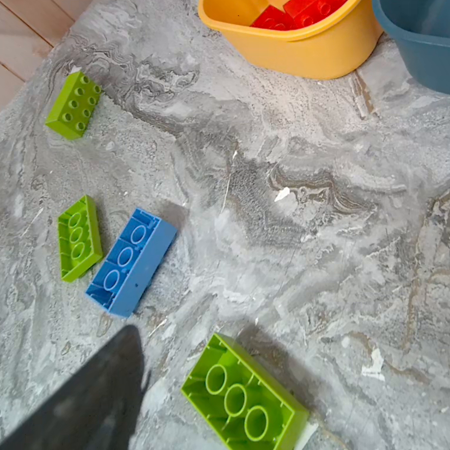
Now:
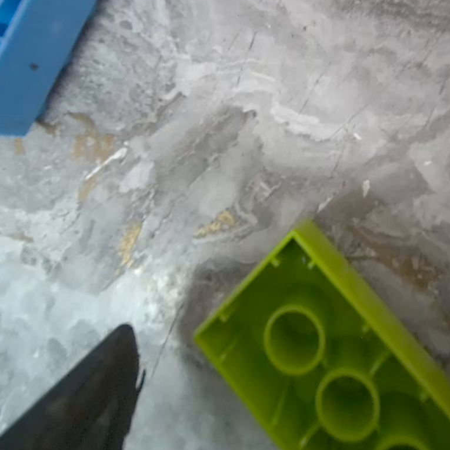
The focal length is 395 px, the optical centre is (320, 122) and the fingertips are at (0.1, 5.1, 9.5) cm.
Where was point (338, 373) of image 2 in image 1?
[232, 386]
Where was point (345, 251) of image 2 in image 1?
[247, 352]
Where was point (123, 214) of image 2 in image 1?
[161, 350]
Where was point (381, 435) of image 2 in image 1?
[248, 409]
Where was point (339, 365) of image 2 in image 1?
[233, 384]
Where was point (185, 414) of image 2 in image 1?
out of view
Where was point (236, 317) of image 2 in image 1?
[196, 377]
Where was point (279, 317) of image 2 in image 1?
[211, 371]
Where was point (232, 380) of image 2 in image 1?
[193, 404]
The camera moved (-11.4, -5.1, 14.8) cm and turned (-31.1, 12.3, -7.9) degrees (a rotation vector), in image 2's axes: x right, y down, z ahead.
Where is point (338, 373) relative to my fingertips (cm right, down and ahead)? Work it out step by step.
Match in image 1: (232, 386)
Lens distortion: small, but non-square pixels can throw off triangulation
Depth by eye ≈ 8.3 cm
Right of the camera ≈ 0.4 cm
Down from the camera ≈ 4.9 cm
From the fingertips = (right, down, depth) − fingertips = (0.4, 4.9, 8.3) − (0.1, 5.1, 9.5) = (0.3, -0.2, -1.2) cm
Between the fingers? yes
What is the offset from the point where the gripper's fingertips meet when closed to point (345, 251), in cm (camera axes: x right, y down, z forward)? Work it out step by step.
Match in image 1: (247, 352)
Lens distortion: small
With the camera's turn undone = (247, 352) rotated by (31.1, -12.3, 7.9) degrees = (154, 106)
Parallax in x = 154 − 345 = -191 px
Pixels from centre = 154 − 320 = -166 px
Depth = (focal length × move right − pixels from centre × move ahead) / parallax = (395 × (-11.4) − (-166) × 14.8) / (-191) = (-4503 − (-2456.8)) / (-191) = -2046.2 / (-191) = 10.7 cm
Right of the camera ≈ 0.7 cm
Down from the camera ≈ 3.3 cm
From the fingertips = (right, down, depth) − fingertips = (0.7, 3.3, 10.7) − (0.1, 5.1, 9.5) = (0.6, -1.8, 1.2) cm
Between the fingers? no
